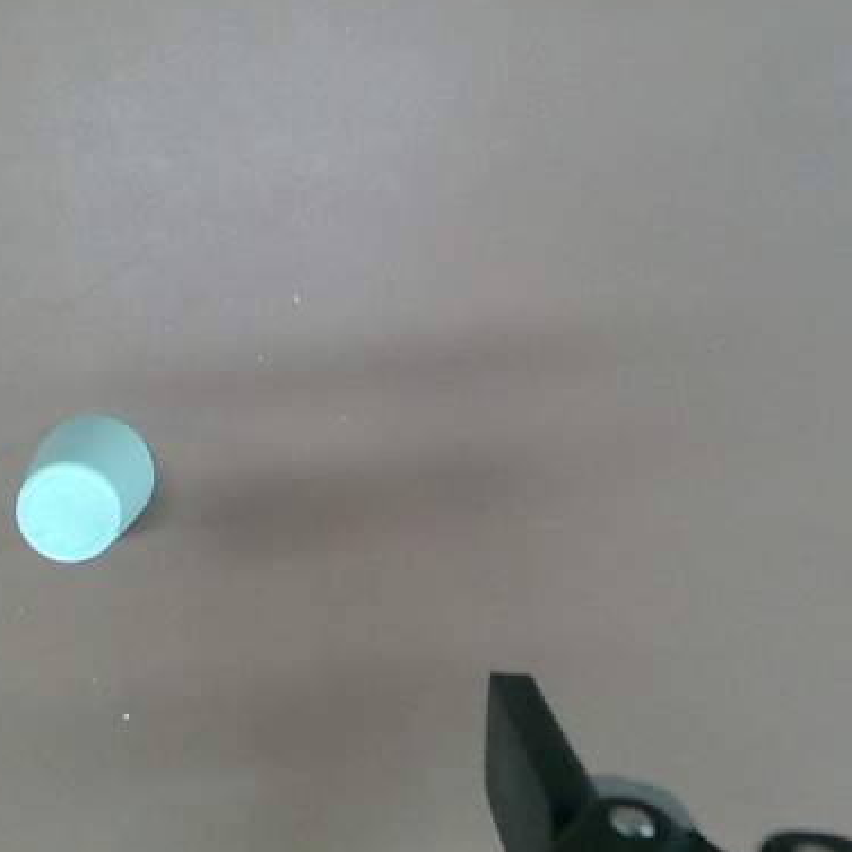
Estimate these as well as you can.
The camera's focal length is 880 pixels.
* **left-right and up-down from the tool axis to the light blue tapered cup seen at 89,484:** Left 3.8 inches, down 1.4 inches.
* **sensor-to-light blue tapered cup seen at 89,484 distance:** 18.4 inches.
